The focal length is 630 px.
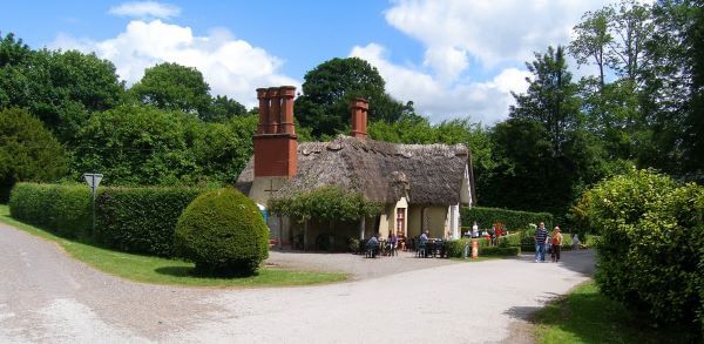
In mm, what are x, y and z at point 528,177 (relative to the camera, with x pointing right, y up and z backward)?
(14949, -497, -53375)

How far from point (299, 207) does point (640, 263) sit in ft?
63.6

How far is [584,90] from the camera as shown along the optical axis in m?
51.9

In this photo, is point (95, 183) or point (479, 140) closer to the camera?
point (95, 183)

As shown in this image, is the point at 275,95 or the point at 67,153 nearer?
the point at 275,95

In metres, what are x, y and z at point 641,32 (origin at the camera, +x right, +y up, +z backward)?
(22.72, 10.97, -49.53)

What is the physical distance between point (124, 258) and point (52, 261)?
227 cm

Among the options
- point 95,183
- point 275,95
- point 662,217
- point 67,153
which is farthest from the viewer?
point 67,153

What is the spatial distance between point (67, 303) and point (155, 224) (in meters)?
9.37

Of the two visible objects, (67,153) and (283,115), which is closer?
(283,115)

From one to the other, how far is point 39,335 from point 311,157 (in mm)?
24548

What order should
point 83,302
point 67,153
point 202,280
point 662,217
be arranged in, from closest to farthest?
point 662,217, point 83,302, point 202,280, point 67,153

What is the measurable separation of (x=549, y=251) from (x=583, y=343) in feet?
74.1

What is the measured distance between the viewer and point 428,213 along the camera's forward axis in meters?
36.4

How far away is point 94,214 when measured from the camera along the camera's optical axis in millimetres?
24031

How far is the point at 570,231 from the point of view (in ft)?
163

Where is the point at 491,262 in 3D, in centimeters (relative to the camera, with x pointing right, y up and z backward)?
(578, -376, -2622)

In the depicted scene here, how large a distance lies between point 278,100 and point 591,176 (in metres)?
28.6

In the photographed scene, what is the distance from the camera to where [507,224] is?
46.3 m

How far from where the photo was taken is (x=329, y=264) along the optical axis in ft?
77.6

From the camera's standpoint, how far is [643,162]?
26.7m

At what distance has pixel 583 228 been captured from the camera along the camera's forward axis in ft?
137

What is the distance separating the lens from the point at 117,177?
4709cm
